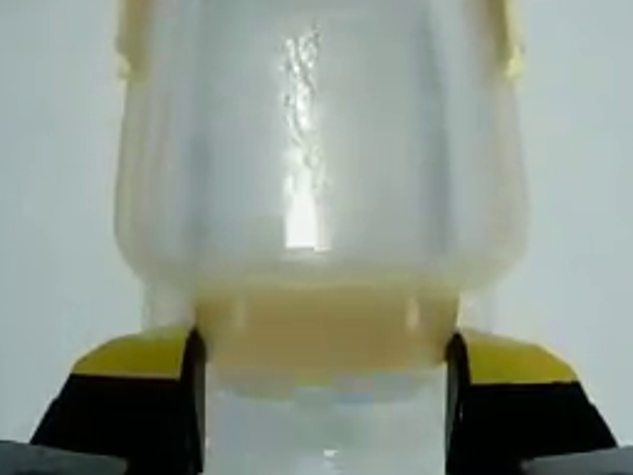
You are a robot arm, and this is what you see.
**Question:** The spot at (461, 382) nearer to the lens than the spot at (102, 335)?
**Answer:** yes

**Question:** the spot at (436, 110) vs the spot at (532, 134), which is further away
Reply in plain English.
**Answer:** Given the spot at (436, 110) and the spot at (532, 134), the farther one from the lens is the spot at (532, 134).

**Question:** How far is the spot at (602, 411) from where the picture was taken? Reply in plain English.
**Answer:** The spot at (602, 411) sits 213 mm from the camera.

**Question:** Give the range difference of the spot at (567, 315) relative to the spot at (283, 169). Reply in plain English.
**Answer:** From the camera, the spot at (567, 315) is more distant than the spot at (283, 169) by 36 mm.

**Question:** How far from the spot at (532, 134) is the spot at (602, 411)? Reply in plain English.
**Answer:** The actual distance between the spot at (602, 411) and the spot at (532, 134) is close to 138 mm.

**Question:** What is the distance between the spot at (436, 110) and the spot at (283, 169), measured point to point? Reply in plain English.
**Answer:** Measured in 3D, the distance from the spot at (436, 110) to the spot at (283, 169) is 61 mm.

